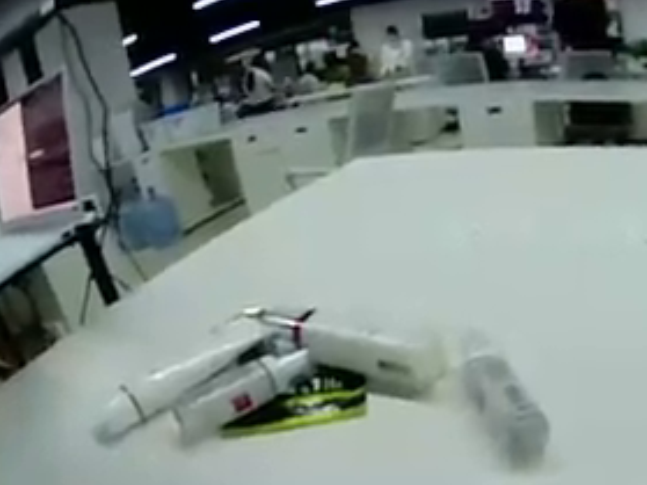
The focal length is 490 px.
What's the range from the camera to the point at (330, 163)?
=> 2.77 m
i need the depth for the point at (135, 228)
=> 3.70 m
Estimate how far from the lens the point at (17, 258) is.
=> 0.61 m
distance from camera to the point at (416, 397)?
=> 0.35 m
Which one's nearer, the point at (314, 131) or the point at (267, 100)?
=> The point at (314, 131)
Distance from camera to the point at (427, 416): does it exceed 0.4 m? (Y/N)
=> N
